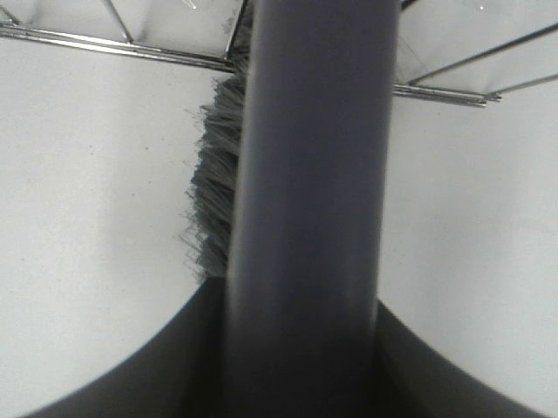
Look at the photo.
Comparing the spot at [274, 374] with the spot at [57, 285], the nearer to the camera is the spot at [274, 374].
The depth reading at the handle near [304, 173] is 79 millimetres.
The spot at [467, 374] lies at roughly 74 millimetres from the camera.
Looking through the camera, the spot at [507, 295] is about 207 millimetres away.
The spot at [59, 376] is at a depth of 176 millimetres.
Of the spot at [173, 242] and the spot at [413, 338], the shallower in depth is the spot at [413, 338].
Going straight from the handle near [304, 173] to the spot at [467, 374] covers 44 millimetres.
